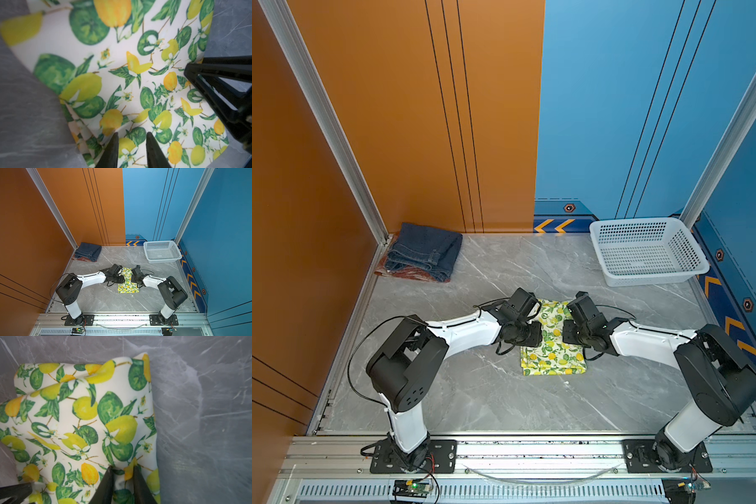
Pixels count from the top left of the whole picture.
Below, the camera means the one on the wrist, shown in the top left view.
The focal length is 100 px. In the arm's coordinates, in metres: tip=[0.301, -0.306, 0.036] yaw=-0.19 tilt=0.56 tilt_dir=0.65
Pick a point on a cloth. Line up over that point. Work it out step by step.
Cloth: at (133, 70)
Spot straight below the gripper: (129, 134)
Offset right in the picture: about -0.001 m
Offset up in the picture: about 0.059 m
Picture right, in the arm's axes = (cos(yaw), sin(yaw)) = (cos(-0.19), sin(-0.19)) = (0.982, -0.189)
Picture up, in the arm's axes = (-sin(yaw), cos(yaw)) = (0.189, 0.982)
Move = offset right * picture right + offset up * picture up = -0.001 * (0.982, -0.189) + 0.059 * (0.189, 0.982) = (0.010, 0.058) m
New position = tip + move = (0.301, -0.306) + (0.010, 0.058) = (0.311, -0.248) m
Distance to move = sqrt(0.010^2 + 0.058^2) = 0.059 m
Lined up to begin with (within 0.02 m)? 0.059 >= 0.02, so no
